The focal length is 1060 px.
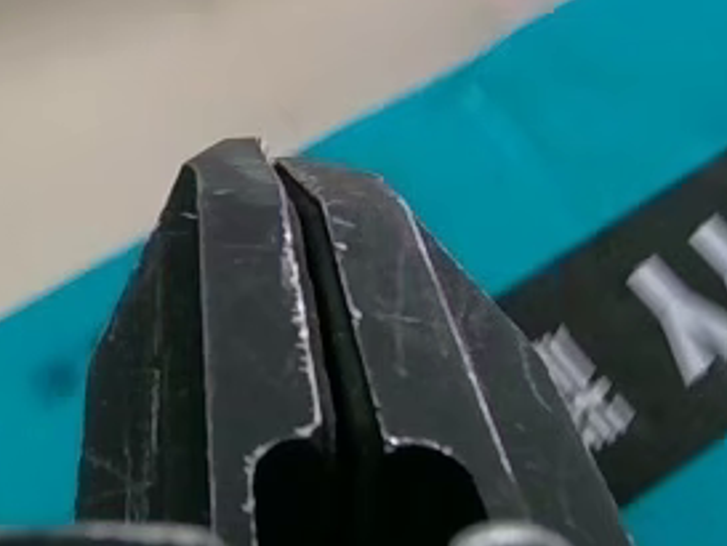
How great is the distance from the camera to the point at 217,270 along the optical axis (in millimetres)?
71

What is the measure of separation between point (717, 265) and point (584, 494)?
124 millimetres

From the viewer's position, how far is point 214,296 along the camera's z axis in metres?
0.070

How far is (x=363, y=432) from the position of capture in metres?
0.066

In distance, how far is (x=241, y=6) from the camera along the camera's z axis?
1.098 ft

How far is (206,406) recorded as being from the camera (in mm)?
63

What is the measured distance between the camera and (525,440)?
6.8cm

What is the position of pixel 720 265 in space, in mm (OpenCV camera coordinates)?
(57, -2, 182)

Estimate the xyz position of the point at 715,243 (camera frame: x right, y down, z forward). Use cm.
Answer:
(5.7, -0.6, 18.4)

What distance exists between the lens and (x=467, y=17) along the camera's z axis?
337 mm

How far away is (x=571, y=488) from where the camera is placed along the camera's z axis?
67mm

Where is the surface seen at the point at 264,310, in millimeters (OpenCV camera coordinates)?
(-6, 2, 69)

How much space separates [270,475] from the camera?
0.062m
